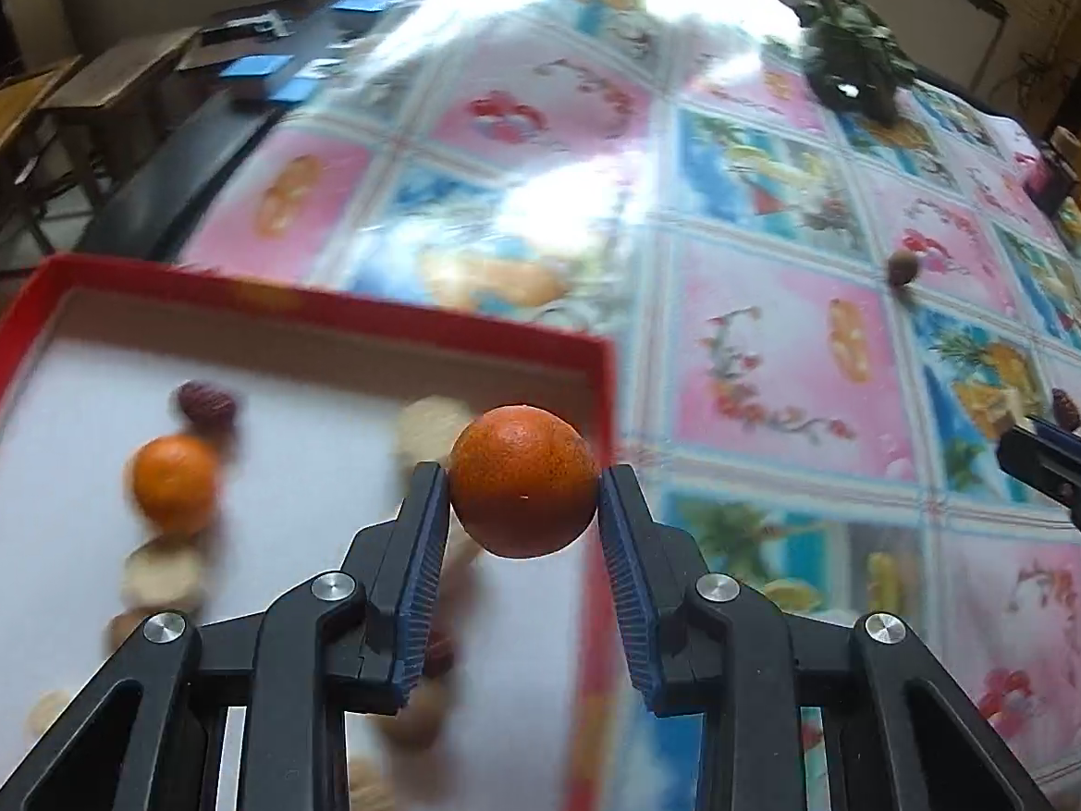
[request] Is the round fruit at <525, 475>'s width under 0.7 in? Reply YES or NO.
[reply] NO
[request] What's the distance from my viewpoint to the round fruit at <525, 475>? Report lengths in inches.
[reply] about 4.3 in
